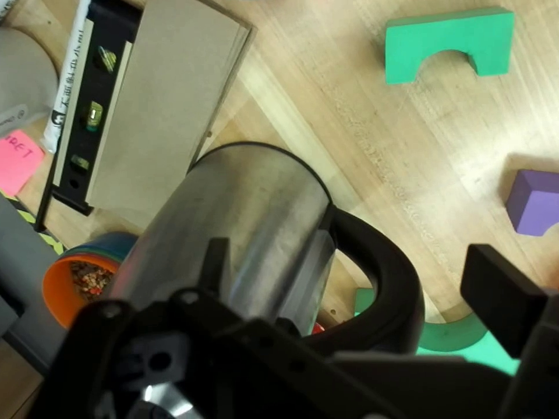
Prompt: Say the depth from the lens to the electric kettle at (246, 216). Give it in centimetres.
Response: Roughly 29.9 centimetres

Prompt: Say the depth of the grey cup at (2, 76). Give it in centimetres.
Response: Roughly 32.9 centimetres

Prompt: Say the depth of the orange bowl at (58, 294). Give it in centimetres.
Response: Roughly 45.6 centimetres

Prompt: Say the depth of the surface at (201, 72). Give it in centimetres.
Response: Roughly 34.4 centimetres

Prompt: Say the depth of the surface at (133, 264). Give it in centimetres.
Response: Roughly 26.7 centimetres

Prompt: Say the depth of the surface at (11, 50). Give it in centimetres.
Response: Roughly 34.6 centimetres

